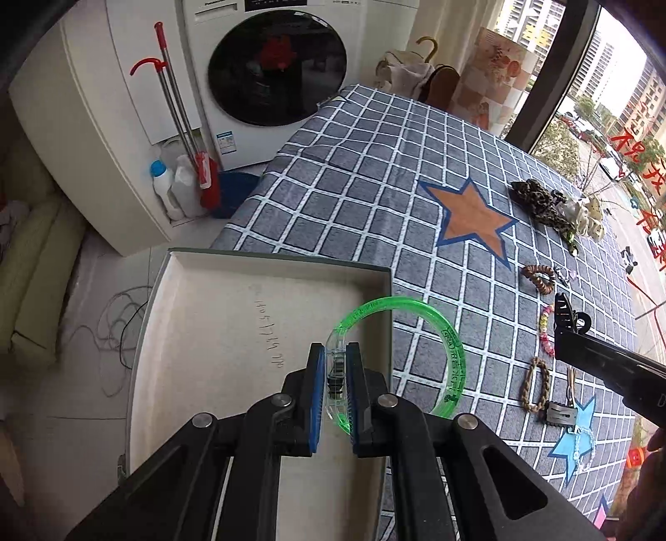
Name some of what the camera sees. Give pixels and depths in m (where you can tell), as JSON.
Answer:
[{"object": "box", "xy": [267, 266], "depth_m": 0.225}, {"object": "green bangle", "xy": [452, 346]}]

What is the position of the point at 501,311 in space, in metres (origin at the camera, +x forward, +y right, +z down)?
(0.241, 0.184, 0.031)

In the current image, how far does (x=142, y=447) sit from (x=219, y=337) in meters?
0.138

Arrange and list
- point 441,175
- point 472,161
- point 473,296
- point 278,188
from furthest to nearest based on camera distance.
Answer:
1. point 472,161
2. point 441,175
3. point 278,188
4. point 473,296

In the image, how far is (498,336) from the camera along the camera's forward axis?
0.752 feet

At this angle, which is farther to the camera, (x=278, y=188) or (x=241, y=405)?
(x=278, y=188)

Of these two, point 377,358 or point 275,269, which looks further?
point 275,269

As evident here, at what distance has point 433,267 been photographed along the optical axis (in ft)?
0.843

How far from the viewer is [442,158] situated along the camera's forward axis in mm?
345

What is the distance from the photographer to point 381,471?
148 millimetres

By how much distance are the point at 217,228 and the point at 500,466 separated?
1065mm

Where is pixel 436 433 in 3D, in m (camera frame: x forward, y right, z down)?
(0.065, 0.031, 0.046)

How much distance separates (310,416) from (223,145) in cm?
112.1

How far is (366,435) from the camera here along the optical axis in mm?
66

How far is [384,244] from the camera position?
0.264 metres

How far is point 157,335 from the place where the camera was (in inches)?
7.72

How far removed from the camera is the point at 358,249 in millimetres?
261

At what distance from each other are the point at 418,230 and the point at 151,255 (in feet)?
3.415
